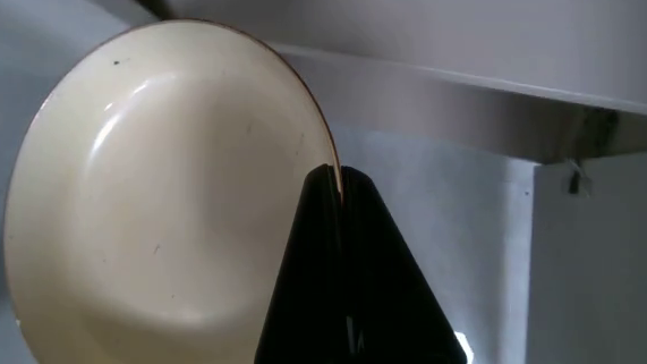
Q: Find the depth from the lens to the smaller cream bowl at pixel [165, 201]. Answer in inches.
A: 7.1 in
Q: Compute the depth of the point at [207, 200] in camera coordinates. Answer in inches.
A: 6.9 in
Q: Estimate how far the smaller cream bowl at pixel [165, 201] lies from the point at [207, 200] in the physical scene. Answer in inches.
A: 0.9 in
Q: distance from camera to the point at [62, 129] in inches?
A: 6.7 in
